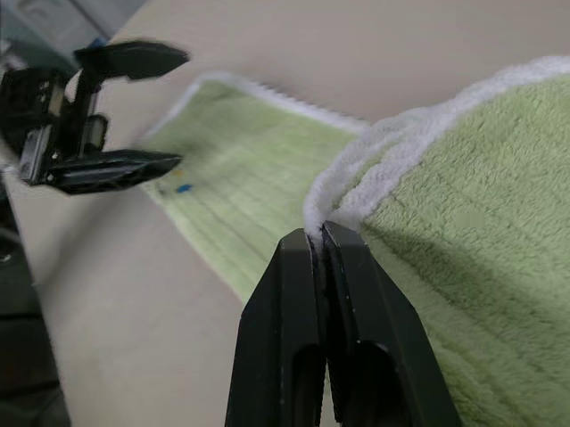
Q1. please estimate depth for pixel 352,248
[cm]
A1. approximately 7.5 centimetres

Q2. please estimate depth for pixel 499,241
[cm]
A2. approximately 8.8 centimetres

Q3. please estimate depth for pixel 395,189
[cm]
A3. approximately 10.3 centimetres

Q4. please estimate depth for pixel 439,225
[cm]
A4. approximately 9.5 centimetres

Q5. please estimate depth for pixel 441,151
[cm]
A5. approximately 10.2 centimetres

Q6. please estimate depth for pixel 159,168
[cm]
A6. approximately 18.9 centimetres

